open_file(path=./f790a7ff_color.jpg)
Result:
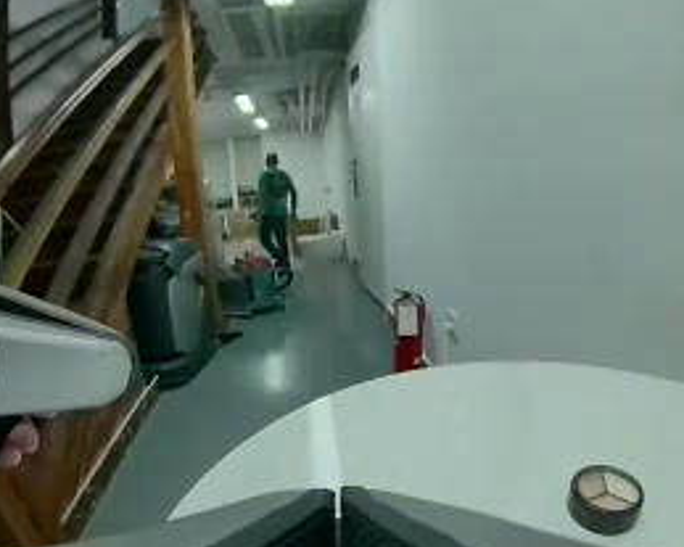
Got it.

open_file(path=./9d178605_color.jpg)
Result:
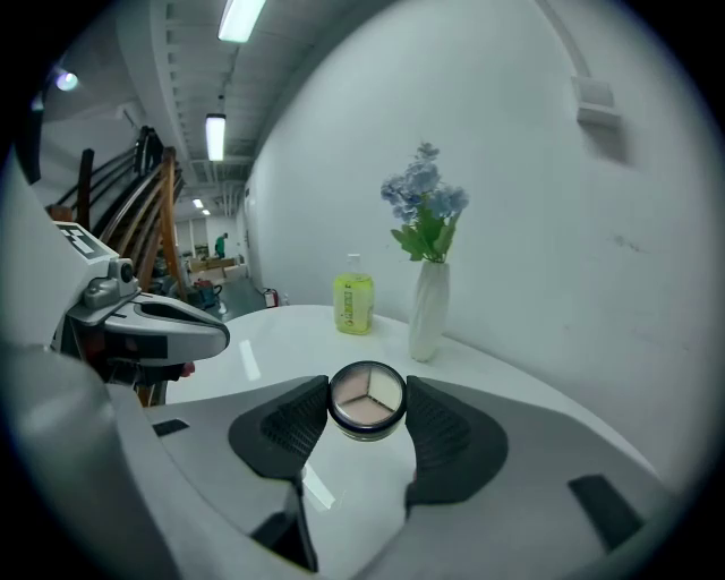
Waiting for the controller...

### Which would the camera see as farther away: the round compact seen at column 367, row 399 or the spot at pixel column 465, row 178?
It would be the spot at pixel column 465, row 178.

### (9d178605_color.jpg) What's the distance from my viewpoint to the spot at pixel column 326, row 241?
I'd estimate 0.80 metres.

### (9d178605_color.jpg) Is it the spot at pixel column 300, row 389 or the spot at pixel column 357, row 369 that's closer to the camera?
The spot at pixel column 300, row 389, by the look of it.

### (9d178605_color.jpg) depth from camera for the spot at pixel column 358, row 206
The depth is 0.60 metres.

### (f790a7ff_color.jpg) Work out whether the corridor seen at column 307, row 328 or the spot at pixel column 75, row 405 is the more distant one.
The corridor seen at column 307, row 328.

